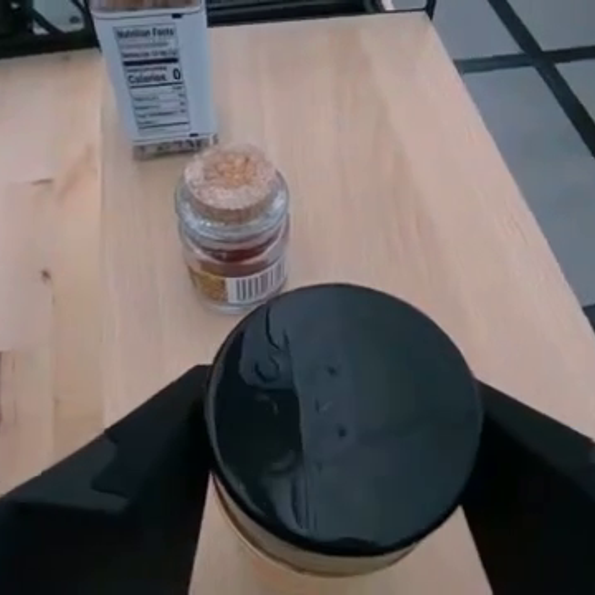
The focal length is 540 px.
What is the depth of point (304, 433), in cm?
8.3
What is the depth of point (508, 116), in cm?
163.6
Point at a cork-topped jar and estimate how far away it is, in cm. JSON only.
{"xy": [233, 199], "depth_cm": 17.2}
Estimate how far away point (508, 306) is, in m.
0.223
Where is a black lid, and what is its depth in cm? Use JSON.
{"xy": [342, 405], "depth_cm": 8.5}
